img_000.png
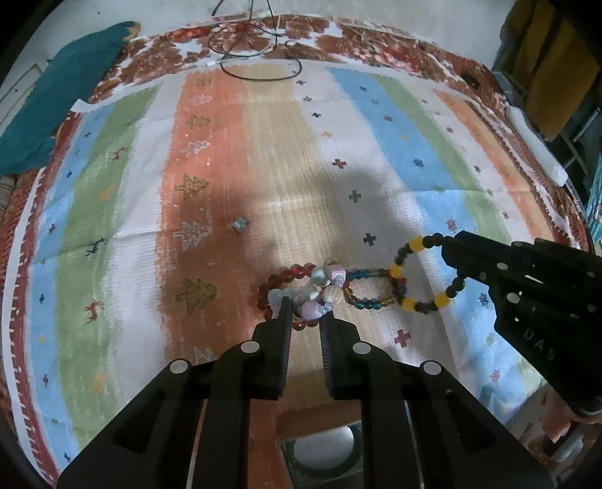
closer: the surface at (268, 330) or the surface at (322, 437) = surface at (268, 330)
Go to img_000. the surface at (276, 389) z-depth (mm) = 65
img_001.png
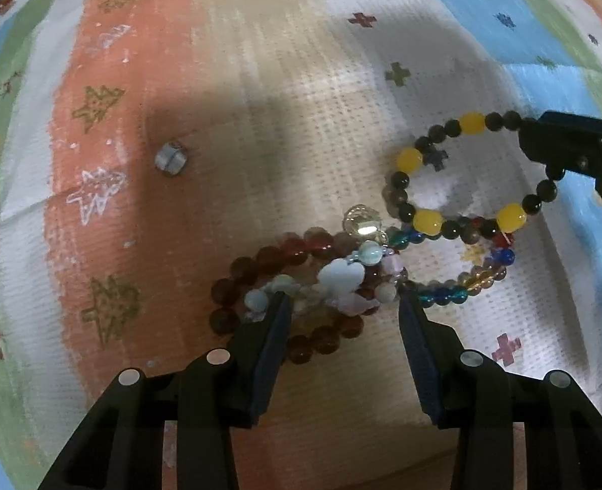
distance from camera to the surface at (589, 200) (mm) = 145
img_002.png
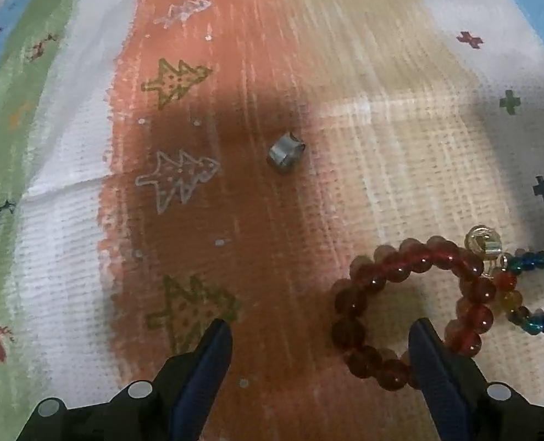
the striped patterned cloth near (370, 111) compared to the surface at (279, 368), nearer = surface at (279, 368)
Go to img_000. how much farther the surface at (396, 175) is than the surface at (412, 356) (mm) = 93
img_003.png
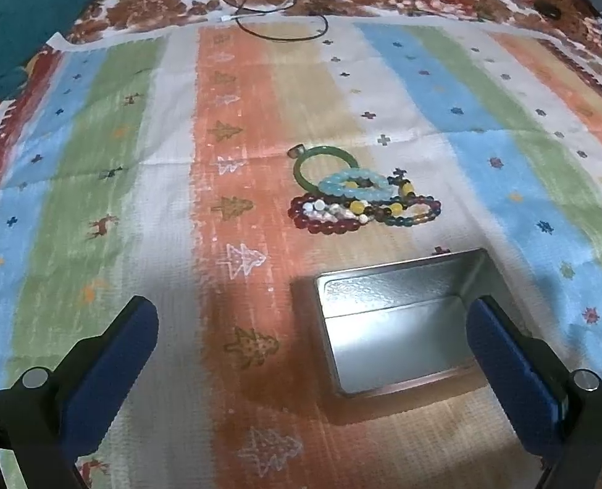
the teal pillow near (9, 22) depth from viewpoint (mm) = 507
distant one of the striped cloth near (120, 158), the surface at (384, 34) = surface at (384, 34)
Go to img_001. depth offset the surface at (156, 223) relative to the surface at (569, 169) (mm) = 68
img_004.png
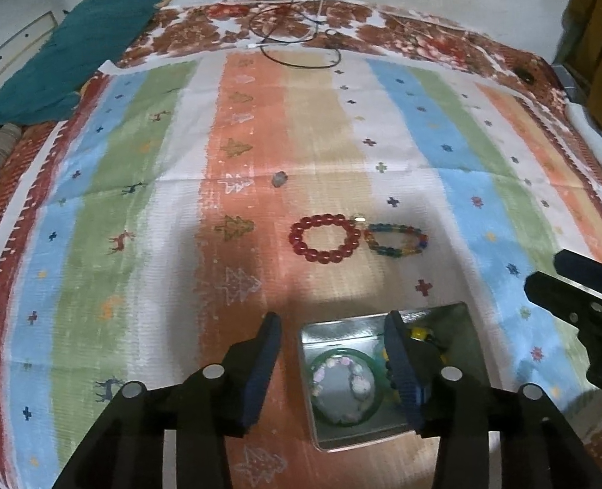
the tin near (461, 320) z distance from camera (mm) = 205
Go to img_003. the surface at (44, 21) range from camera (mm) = 565
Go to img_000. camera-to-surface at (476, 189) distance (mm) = 333
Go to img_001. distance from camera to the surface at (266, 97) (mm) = 158
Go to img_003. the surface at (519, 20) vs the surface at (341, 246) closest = surface at (341, 246)
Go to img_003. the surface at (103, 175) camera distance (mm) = 398
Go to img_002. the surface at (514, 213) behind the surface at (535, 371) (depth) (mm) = 25
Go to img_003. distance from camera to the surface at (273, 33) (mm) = 625
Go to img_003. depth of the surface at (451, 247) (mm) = 358
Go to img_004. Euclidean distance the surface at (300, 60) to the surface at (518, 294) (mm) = 591
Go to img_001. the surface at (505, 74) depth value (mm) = 159
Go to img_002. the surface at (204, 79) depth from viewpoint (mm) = 179
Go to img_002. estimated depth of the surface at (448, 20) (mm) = 182
